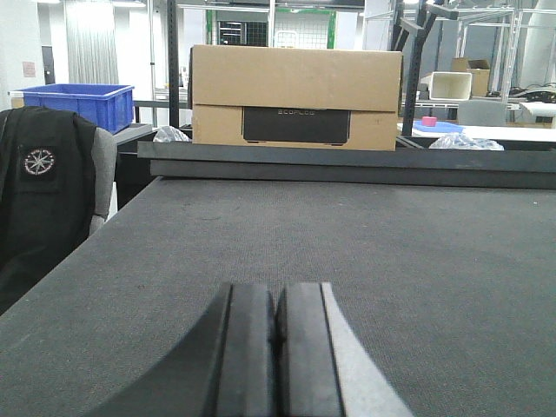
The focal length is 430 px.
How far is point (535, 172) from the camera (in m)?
0.94
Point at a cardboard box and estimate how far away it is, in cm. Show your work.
Pixel: (295, 95)
Edges: (191, 93), (397, 101)
Span in the image = √((397 - 191)² + (101 - 93)²) = 206 px
True span ≈ 45.1 cm
Depth = focal length × true span / span in the image = 430 × 45.1 / 206 = 94.1 cm
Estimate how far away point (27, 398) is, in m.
0.32
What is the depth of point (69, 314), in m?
0.43
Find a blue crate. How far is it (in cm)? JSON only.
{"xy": [79, 102], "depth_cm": 139.1}
